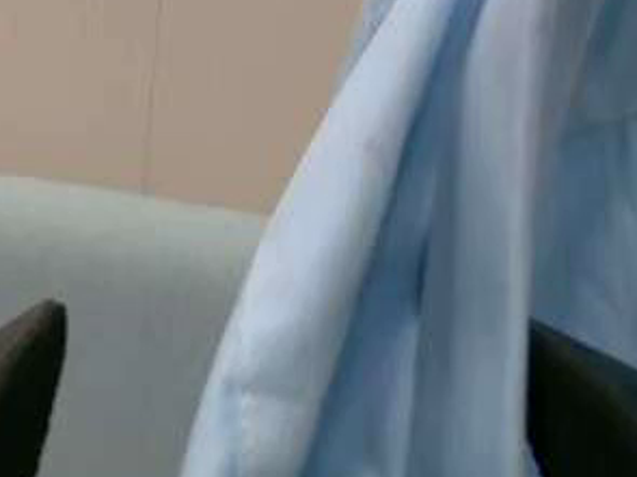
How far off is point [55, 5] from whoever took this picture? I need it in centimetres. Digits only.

53.4

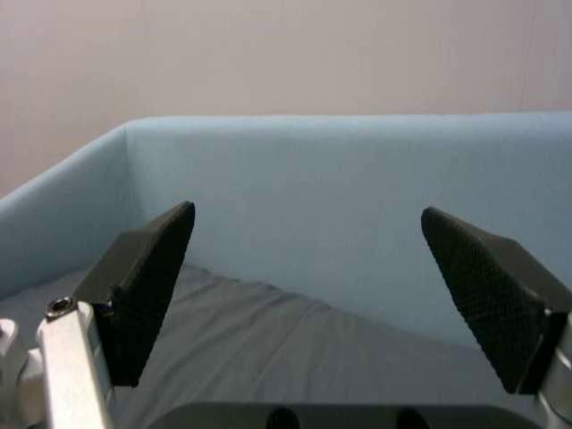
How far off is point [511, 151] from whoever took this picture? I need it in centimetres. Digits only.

32.2

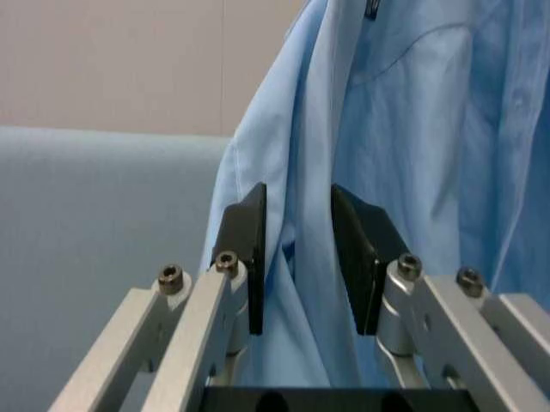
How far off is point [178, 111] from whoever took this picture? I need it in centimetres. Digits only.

55.6

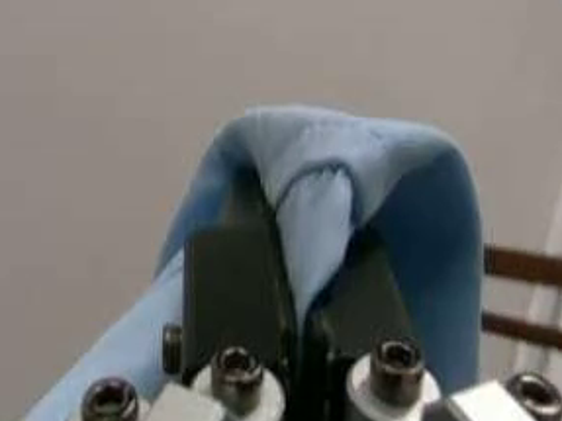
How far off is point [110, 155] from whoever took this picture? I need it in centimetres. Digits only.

77.0

